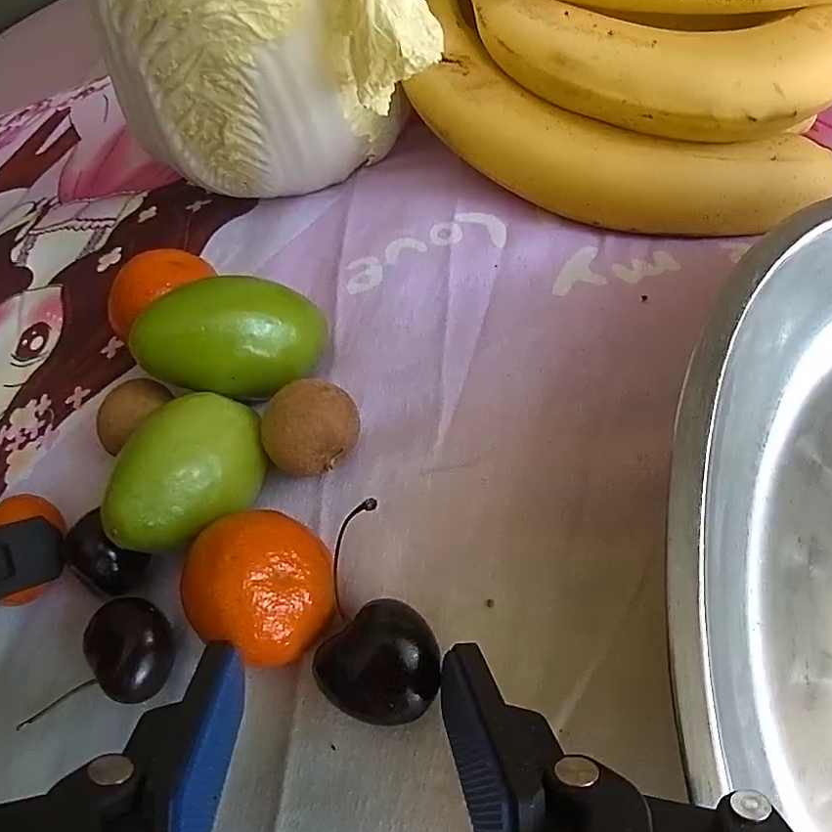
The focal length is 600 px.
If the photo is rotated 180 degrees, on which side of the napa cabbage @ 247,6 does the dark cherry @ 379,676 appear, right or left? Left.
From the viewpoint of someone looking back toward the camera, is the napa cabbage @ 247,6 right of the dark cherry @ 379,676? Yes.
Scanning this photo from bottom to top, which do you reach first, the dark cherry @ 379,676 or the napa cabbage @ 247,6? The dark cherry.
